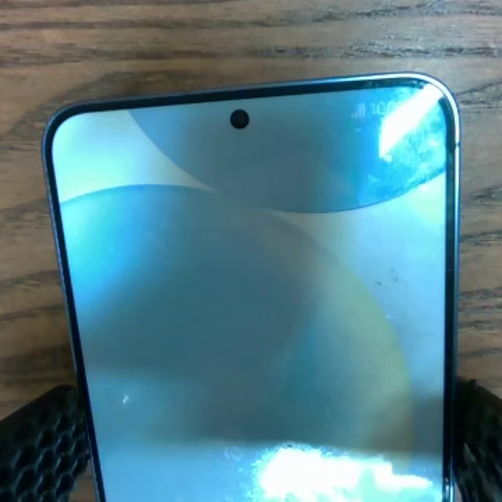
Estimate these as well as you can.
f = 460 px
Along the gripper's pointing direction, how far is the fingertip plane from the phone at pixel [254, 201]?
0.006 metres.
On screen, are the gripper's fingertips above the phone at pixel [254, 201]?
No.
